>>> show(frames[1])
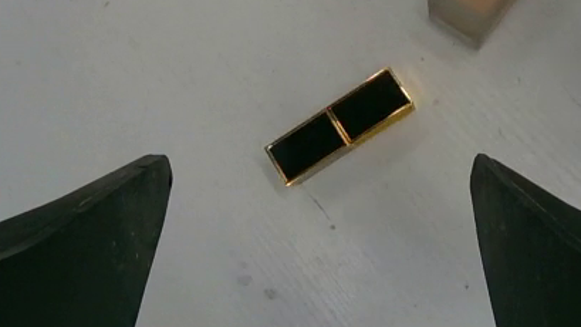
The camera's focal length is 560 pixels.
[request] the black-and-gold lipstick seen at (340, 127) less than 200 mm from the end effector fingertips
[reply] Yes.
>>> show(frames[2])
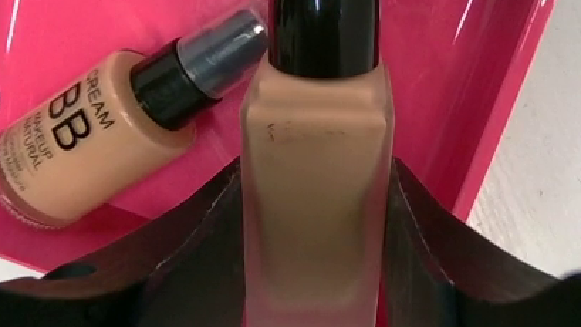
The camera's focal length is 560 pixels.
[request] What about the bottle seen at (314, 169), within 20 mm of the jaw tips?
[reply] No.
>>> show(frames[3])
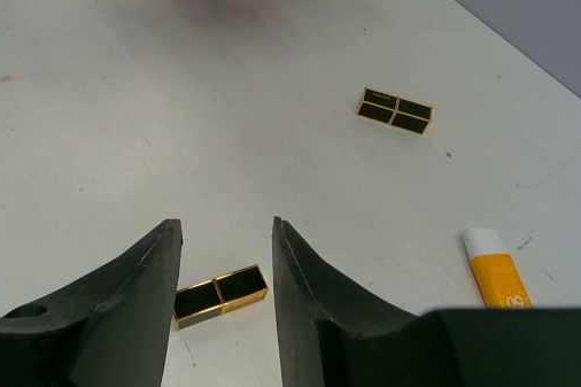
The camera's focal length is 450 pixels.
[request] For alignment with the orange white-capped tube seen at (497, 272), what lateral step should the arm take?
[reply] 217 mm right, more or less.
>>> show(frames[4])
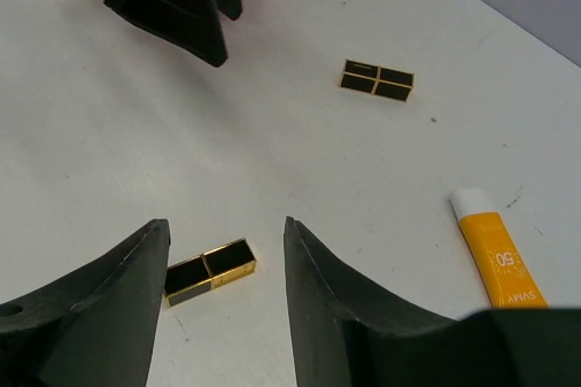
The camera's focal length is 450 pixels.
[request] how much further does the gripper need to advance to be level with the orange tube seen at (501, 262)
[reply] I'd say 96 mm.
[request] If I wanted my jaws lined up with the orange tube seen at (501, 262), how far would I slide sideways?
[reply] Close to 212 mm right.
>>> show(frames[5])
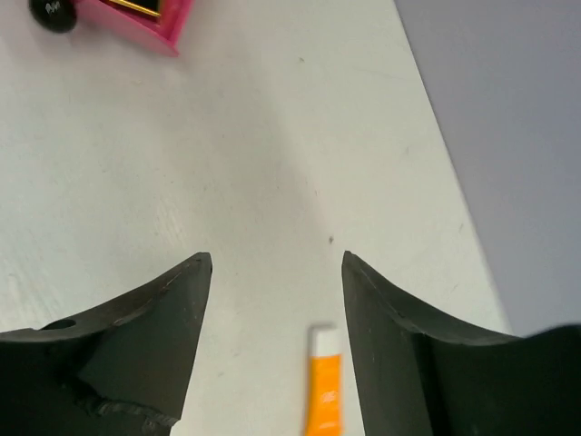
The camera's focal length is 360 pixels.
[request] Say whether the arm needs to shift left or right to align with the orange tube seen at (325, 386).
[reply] Right, I think.
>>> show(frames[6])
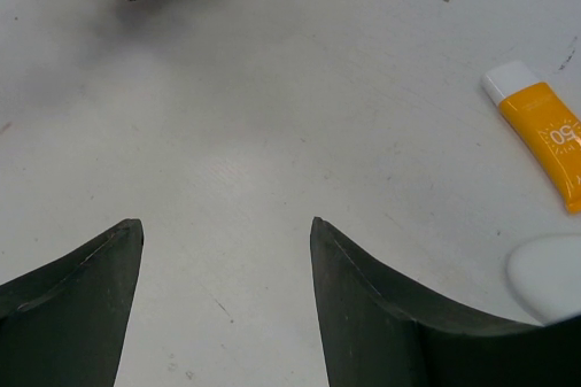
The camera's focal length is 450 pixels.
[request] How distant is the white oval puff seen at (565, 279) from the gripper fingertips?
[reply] 241 mm, roughly.
